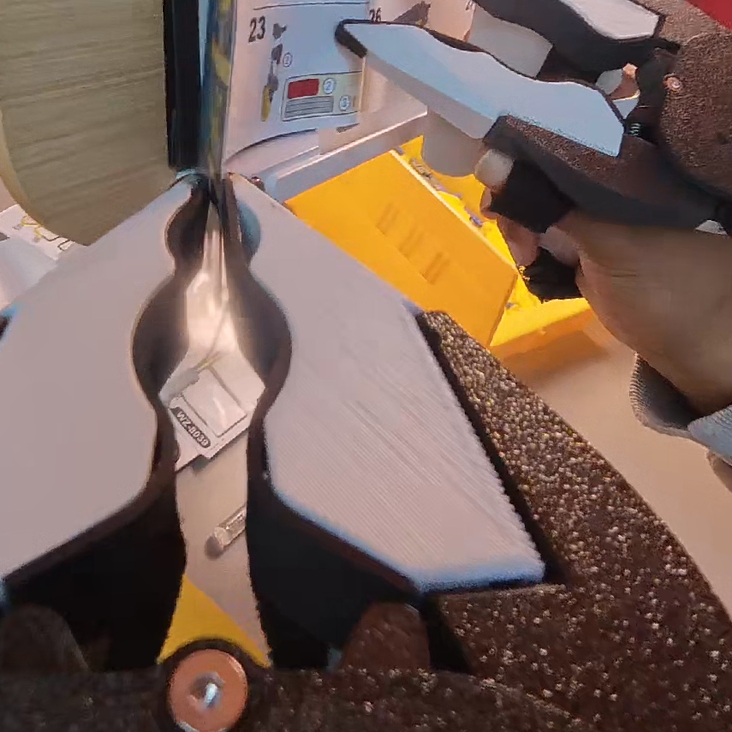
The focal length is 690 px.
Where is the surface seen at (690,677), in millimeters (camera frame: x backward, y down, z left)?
(-69, 24, -25)

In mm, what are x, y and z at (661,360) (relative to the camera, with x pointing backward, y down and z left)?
(-311, -7, -113)

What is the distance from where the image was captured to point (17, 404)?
77 mm

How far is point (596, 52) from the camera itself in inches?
10.32

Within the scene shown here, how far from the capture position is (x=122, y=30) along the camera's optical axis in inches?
6.21

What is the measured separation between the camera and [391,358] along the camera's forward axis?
9.3 centimetres

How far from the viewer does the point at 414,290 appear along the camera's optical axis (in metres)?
0.45

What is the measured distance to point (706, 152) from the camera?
0.24 metres

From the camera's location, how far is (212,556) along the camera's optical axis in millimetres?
318

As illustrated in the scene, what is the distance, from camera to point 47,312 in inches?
3.52

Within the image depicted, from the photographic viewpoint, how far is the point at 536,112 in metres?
0.23

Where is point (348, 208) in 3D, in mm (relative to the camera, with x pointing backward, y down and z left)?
(-470, -111, 16)
